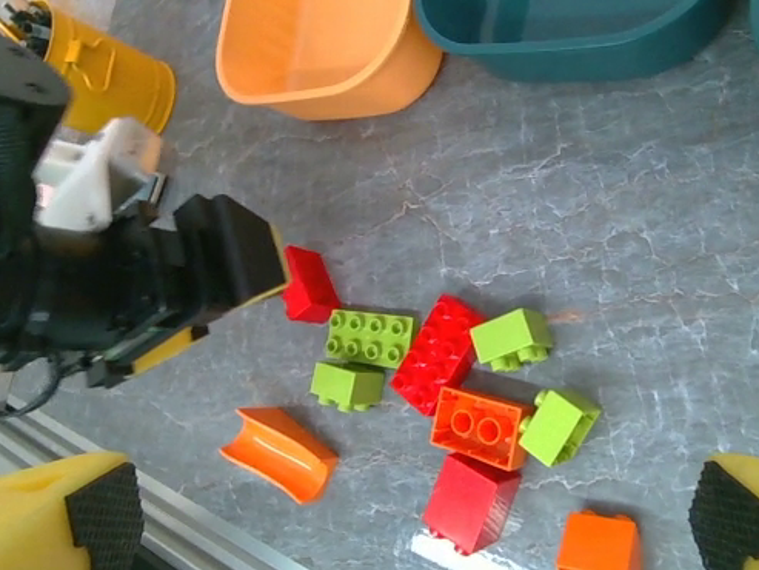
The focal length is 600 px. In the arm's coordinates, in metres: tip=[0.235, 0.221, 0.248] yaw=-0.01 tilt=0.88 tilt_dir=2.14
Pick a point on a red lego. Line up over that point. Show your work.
Red lego: at (439, 359)
Going straight down, the gripper lands at: (686, 429)
Error right in the picture ≈ -0.121 m
Error up in the picture ≈ 0.038 m
Picture right, in the arm's axes = (cos(yaw), sin(yaw)) = (cos(-0.01), sin(-0.01)) = (1.000, -0.010)
Picture up, in the arm's axes = (-sin(yaw), cos(yaw)) = (0.010, 1.000)
Move = error right * picture right + error up * picture up = -0.121 * (1.000, -0.010) + 0.038 * (0.010, 1.000) = (-0.121, 0.039) m
New position = tip + move = (0.235, 0.221) + (-0.121, 0.039) = (0.114, 0.260) m
Distance to move = sqrt((-0.121)^2 + 0.039^2) = 0.127 m
Lined up before moving (within 0.02 m)? 0.127 >= 0.02, so no
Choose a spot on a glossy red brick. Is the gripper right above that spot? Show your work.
Glossy red brick: at (470, 506)
Going straight down, the gripper lands at: (686, 429)
Error right in the picture ≈ -0.099 m
Error up in the picture ≈ -0.036 m
Picture right, in the arm's axes = (cos(yaw), sin(yaw)) = (cos(-0.01), sin(-0.01)) = (1.000, -0.010)
Picture up, in the arm's axes = (-sin(yaw), cos(yaw)) = (0.010, 1.000)
Move = error right * picture right + error up * picture up = -0.099 * (1.000, -0.010) + (-0.036) * (0.010, 1.000) = (-0.099, -0.035) m
New position = tip + move = (0.235, 0.221) + (-0.099, -0.035) = (0.136, 0.186) m
Distance to move = sqrt((-0.099)^2 + (-0.035)^2) = 0.105 m
Lined up (within 0.02 m)? 0.105 >= 0.02, so no
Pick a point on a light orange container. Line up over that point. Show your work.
Light orange container: at (322, 42)
Going straight down, the gripper lands at: (686, 429)
Error right in the picture ≈ -0.226 m
Error up in the picture ≈ 0.282 m
Picture right, in the arm's axes = (cos(yaw), sin(yaw)) = (cos(-0.01), sin(-0.01)) = (1.000, -0.010)
Picture up, in the arm's axes = (-sin(yaw), cos(yaw)) = (0.010, 1.000)
Move = error right * picture right + error up * picture up = -0.226 * (1.000, -0.010) + 0.282 * (0.010, 1.000) = (-0.223, 0.284) m
New position = tip + move = (0.235, 0.221) + (-0.223, 0.284) = (0.012, 0.505) m
Distance to move = sqrt((-0.223)^2 + 0.284^2) = 0.361 m
Lined up before moving (within 0.02 m)? 0.361 >= 0.02, so no
